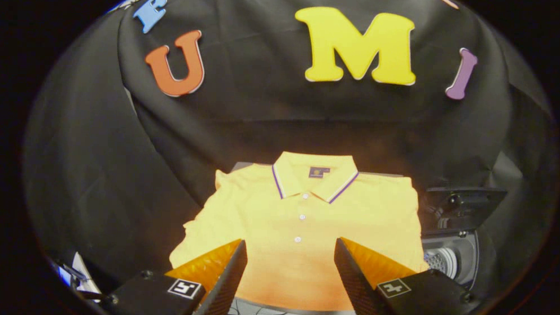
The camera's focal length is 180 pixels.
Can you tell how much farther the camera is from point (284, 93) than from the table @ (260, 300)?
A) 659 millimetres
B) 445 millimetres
B
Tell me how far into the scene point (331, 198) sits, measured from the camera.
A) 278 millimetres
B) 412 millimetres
A
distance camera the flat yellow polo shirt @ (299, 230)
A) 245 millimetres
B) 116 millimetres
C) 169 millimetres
A
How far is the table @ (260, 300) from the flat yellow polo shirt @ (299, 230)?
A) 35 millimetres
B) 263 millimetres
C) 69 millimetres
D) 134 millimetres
D
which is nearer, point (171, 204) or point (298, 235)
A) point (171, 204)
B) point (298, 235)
B
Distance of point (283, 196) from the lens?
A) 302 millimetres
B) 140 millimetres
A
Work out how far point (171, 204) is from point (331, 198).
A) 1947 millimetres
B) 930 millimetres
B
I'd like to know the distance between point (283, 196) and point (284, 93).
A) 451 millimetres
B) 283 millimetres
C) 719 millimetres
A
